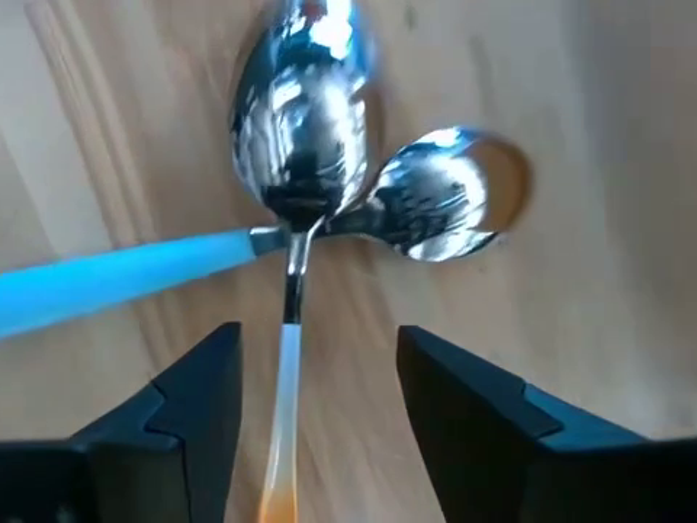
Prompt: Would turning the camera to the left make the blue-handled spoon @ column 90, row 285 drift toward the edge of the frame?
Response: no

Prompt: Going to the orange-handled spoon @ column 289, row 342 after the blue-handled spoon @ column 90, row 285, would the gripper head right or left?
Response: right

